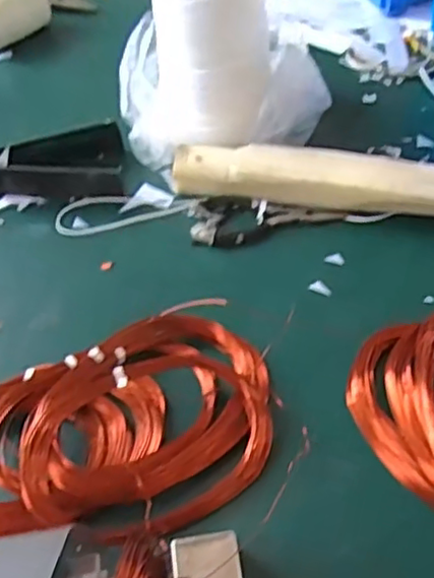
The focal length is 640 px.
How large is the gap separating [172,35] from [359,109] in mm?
192

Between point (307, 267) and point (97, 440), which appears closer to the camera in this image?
point (97, 440)

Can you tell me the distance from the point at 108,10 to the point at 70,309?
1.405 ft

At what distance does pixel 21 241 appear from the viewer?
0.583 m

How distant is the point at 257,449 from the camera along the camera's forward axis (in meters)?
0.413

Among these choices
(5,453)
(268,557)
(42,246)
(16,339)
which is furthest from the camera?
(42,246)

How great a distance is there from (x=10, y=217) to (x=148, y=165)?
0.128 metres

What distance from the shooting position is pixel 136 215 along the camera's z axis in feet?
1.934

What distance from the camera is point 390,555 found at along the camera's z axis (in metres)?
0.365

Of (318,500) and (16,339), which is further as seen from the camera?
(16,339)

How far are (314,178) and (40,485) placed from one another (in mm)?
322

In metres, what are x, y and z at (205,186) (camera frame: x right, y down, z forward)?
(-0.007, -0.084, 0.585)

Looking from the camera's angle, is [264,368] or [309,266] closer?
[264,368]

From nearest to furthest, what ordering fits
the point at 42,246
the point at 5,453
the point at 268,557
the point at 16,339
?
the point at 268,557, the point at 5,453, the point at 16,339, the point at 42,246

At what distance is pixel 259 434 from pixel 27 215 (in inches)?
12.09

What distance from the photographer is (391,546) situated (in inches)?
14.50

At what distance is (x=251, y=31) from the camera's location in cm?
56.1

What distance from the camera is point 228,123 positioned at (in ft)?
1.950

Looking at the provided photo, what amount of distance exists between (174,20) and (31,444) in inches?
13.86

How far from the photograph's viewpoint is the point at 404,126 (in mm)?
631

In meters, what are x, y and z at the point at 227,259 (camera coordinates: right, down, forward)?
(0.010, -0.022, 0.547)

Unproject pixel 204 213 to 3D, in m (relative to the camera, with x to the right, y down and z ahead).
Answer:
(-0.009, -0.061, 0.577)

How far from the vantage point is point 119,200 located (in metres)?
0.600
